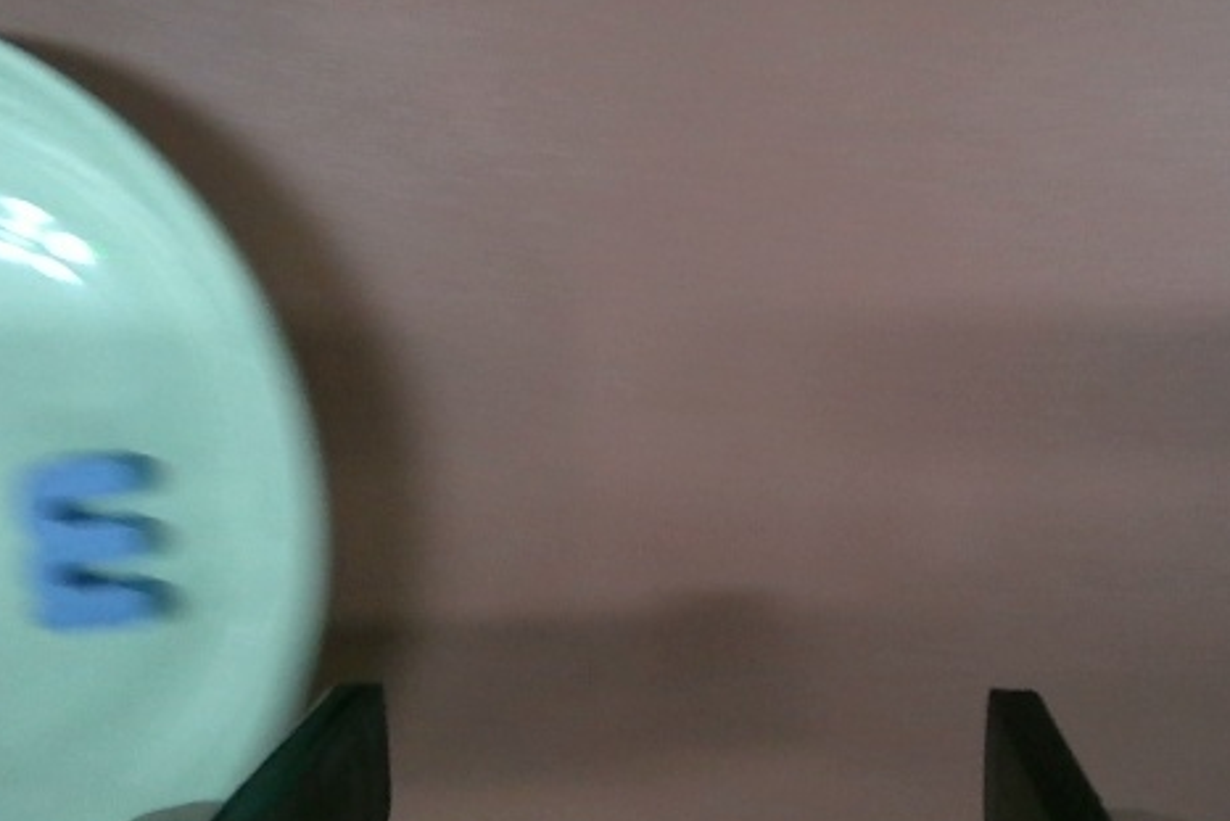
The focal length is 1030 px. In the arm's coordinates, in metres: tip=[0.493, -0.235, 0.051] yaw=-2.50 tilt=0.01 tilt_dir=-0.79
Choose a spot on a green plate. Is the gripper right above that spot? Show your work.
Green plate: at (135, 296)
Where the gripper would land: (703, 625)
Error right in the image ~ -0.115 m
Error up in the image ~ 0.073 m
Image right, in the arm's axes = (cos(yaw), sin(yaw)) = (cos(-2.50), sin(-2.50)) = (-0.801, -0.598)
Image up, in the arm's axes = (-sin(yaw), cos(yaw)) = (0.598, -0.801)
Move = error right * image right + error up * image up = -0.115 * (-0.801, -0.598) + 0.073 * (0.598, -0.801) = (0.136, 0.010) m
Goal = tip + move = (0.493, -0.235) + (0.136, 0.010) = (0.629, -0.225) m
Distance to move = sqrt(0.136**2 + 0.010**2) = 0.136 m
Lined up (within 0.02 m)? 0.136 >= 0.02, so no
